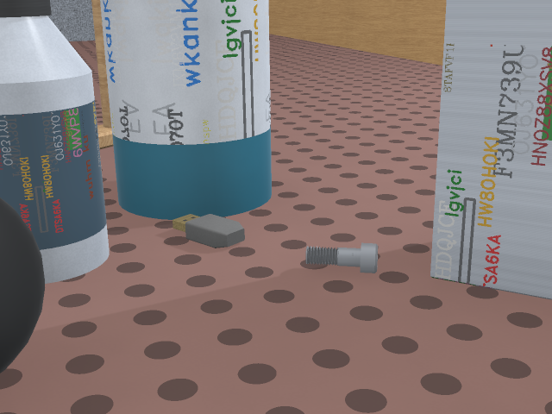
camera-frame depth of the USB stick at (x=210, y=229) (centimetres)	31.6
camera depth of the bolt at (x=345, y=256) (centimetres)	28.5
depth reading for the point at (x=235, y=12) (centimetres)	33.4
